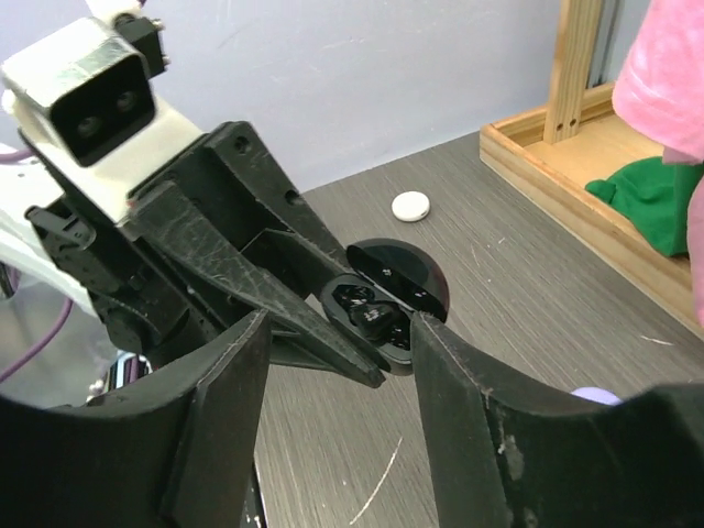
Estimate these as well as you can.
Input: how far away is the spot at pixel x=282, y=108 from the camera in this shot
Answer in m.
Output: 0.637 metres
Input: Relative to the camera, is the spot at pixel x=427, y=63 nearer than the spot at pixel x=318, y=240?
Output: No
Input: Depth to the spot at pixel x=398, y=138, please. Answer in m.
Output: 0.721 metres
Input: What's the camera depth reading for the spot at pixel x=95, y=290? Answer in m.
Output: 0.321 metres
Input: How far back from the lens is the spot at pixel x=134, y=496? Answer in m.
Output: 0.061 metres
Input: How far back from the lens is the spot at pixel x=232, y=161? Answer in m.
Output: 0.187 metres
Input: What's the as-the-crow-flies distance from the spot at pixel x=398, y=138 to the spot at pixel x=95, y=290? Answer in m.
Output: 0.540 metres
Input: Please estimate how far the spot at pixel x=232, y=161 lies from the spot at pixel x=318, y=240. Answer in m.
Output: 0.051 metres
